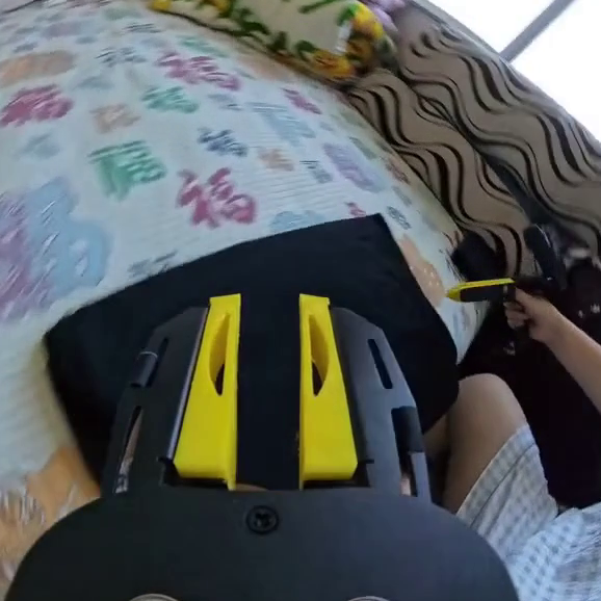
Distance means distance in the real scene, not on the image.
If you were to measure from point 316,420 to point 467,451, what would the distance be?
50.0 cm

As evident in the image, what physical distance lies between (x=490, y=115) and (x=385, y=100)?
1.292 ft

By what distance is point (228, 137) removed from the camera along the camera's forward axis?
478mm

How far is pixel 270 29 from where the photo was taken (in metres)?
0.79

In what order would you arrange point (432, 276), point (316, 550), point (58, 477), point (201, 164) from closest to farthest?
point (316, 550) < point (58, 477) < point (201, 164) < point (432, 276)

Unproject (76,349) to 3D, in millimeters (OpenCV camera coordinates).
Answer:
(-196, 46, 209)

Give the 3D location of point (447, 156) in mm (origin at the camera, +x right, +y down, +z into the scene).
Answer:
(529, -497, 894)

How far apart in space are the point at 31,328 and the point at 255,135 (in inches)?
20.07

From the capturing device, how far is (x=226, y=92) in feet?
1.83

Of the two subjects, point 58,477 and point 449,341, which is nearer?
point 58,477

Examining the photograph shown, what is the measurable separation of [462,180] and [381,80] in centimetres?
50.4

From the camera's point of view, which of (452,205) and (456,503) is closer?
(456,503)

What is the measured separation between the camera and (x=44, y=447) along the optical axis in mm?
177

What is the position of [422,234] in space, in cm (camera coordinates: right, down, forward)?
(32.3, -17.0, 72.7)

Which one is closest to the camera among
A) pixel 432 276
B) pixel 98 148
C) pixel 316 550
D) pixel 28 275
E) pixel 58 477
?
pixel 316 550

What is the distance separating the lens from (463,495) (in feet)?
1.23

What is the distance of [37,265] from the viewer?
0.758ft

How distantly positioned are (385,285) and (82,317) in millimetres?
447

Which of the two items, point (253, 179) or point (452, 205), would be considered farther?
point (452, 205)

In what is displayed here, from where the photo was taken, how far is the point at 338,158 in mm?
666

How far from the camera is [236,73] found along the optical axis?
2.103 feet

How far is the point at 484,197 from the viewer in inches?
34.05

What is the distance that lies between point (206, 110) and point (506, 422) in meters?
0.80
